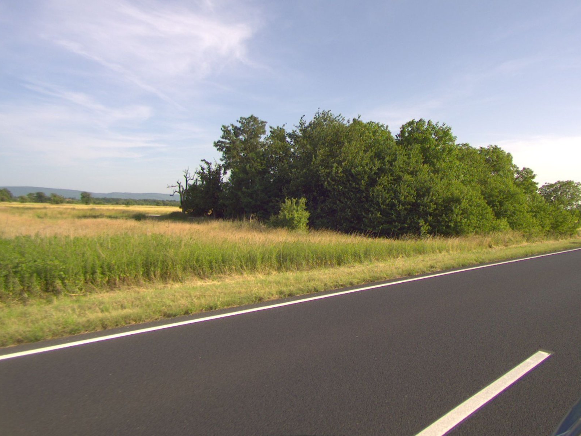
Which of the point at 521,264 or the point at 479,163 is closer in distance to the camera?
the point at 521,264

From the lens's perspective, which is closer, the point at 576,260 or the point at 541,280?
the point at 541,280

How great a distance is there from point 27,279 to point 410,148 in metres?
29.6

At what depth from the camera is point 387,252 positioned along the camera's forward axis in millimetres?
16300

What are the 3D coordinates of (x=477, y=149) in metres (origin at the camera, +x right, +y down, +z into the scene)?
(21.84, -7.68, 41.16)

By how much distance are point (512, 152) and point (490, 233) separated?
28.9 metres

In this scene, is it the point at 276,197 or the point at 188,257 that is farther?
the point at 276,197

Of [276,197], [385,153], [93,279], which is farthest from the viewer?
[276,197]

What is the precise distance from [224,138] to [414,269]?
135 feet

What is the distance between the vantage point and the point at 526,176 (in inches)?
1834

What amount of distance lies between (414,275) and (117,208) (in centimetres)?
7337

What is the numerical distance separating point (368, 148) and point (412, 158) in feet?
17.4

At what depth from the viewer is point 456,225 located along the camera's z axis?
25913mm

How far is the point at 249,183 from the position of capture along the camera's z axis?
4650 cm

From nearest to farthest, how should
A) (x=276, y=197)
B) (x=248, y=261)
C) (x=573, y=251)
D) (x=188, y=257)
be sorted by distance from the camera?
(x=188, y=257)
(x=248, y=261)
(x=573, y=251)
(x=276, y=197)

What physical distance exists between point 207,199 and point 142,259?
41.5m

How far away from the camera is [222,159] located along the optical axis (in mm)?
60884

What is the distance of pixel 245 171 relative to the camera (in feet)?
146

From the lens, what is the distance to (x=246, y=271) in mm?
11635

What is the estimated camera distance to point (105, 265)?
364 inches

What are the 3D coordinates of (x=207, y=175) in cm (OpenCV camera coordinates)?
(-1207, -600, 5297)

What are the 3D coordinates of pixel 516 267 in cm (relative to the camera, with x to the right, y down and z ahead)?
(673, 142, 1049)

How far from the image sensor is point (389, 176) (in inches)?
1179
